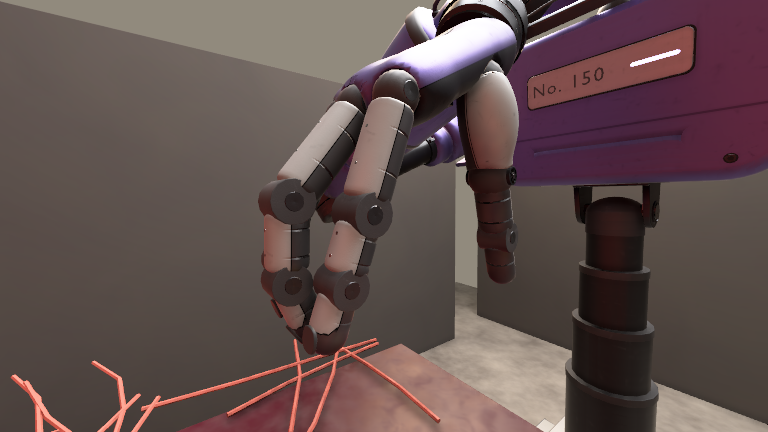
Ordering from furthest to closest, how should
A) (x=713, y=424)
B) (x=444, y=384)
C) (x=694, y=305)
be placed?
(x=694, y=305) → (x=713, y=424) → (x=444, y=384)

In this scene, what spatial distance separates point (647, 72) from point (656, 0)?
11.1 centimetres

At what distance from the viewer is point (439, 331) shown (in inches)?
79.90

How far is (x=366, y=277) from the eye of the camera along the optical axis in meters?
0.17

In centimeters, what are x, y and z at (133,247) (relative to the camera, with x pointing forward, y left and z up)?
(105.5, 89.0, -11.2)

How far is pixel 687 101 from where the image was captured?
1.557 feet

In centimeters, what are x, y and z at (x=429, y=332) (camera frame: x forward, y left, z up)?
(197.2, -30.2, -77.4)

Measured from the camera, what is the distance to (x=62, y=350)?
0.96m

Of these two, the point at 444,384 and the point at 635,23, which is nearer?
the point at 444,384

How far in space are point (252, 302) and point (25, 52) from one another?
108.1 cm

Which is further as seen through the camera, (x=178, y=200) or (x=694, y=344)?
(x=694, y=344)

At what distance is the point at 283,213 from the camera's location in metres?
0.17

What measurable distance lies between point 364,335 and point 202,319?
2.685 feet

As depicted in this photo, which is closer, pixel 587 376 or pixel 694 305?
pixel 587 376

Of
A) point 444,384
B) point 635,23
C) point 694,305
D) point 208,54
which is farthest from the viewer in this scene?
point 694,305

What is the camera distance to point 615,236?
626 millimetres

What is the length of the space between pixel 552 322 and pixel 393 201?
139.8 centimetres

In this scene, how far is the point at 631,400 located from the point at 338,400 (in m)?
0.62

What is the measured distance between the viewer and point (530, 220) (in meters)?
2.12

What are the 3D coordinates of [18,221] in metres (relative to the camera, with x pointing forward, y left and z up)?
(0.894, 1.100, -0.017)

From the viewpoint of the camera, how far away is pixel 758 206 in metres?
1.30

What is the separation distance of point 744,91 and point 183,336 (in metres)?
1.63

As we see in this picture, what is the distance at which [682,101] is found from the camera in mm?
479
